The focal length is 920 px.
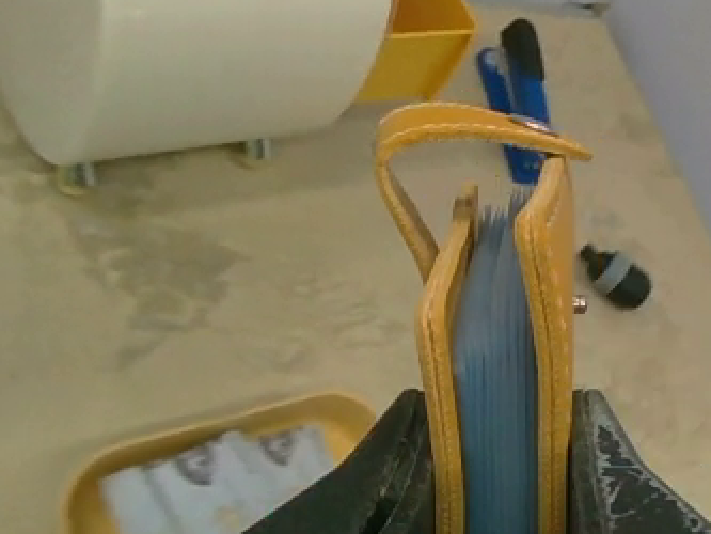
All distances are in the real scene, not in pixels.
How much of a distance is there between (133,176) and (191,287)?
3.47 inches

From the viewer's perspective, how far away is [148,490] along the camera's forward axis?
0.534 m

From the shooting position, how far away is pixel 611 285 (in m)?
0.750

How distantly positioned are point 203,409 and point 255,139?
0.199 meters

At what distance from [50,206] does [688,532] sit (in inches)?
23.16

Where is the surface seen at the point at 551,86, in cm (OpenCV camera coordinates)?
(19.5, -17.9, 89.2)

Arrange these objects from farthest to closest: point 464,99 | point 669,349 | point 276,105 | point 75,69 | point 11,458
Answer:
point 464,99 → point 669,349 → point 276,105 → point 11,458 → point 75,69

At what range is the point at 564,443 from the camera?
0.112 meters

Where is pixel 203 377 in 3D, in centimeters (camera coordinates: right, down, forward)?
(-8.9, 6.8, 60.5)

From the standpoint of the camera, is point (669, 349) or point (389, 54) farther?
point (669, 349)

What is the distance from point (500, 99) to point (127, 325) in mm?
399

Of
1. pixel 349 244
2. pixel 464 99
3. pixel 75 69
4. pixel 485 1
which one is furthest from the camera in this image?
pixel 485 1

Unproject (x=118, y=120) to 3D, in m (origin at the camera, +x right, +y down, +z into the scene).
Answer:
(-0.122, -0.078, 0.528)

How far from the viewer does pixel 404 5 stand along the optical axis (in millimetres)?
656

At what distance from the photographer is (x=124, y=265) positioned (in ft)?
2.045

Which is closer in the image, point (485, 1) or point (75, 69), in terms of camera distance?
point (75, 69)

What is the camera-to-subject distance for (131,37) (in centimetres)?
48.0

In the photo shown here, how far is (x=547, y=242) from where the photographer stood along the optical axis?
11.7 cm

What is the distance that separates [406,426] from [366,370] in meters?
0.530

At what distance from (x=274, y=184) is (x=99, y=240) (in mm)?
132

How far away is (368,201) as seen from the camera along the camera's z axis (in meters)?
0.726

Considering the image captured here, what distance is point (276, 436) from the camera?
0.592 m

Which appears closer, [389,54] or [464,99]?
[389,54]
